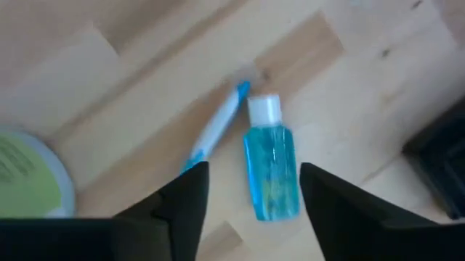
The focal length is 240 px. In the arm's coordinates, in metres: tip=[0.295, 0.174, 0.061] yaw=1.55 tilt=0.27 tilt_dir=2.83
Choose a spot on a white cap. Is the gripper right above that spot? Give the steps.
White cap: at (265, 115)
Spot straight below the gripper: (238, 145)
Offset right in the picture ≈ 0.016 m
Offset up in the picture ≈ 0.024 m
Picture right, in the arm's axes = (cos(yaw), sin(yaw)) = (cos(1.55), sin(1.55)) = (0.021, 1.000)
Picture up, in the arm's axes = (-sin(yaw), cos(yaw)) = (-1.000, 0.021)
Move = offset right · picture right + offset up · picture up = 0.016 · (0.021, 1.000) + 0.024 · (-1.000, 0.021) = (-0.024, 0.017) m
Goal = tip + move = (0.295, 0.174) + (-0.024, 0.017) = (0.271, 0.191) m
Length of the move = √((-0.024)² + 0.017²) = 0.029 m
Lined up (within 0.02 m)? 0.029 ≥ 0.02, so no
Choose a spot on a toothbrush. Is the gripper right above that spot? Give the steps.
Toothbrush: at (219, 123)
Spot straight below the gripper: (238, 145)
Offset right in the picture ≈ -0.015 m
Offset up in the picture ≈ 0.018 m
Picture right, in the arm's axes = (cos(yaw), sin(yaw)) = (cos(1.55), sin(1.55)) = (0.021, 1.000)
Picture up, in the arm's axes = (-sin(yaw), cos(yaw)) = (-1.000, 0.021)
Move = offset right · picture right + offset up · picture up = -0.015 · (0.021, 1.000) + 0.018 · (-1.000, 0.021) = (-0.018, -0.015) m
Goal = tip + move = (0.295, 0.174) + (-0.018, -0.015) = (0.277, 0.159) m
Length of the move = √((-0.018)² + (-0.015)²) = 0.023 m
Lined up (within 0.02 m)? 0.023 ≥ 0.02, so no
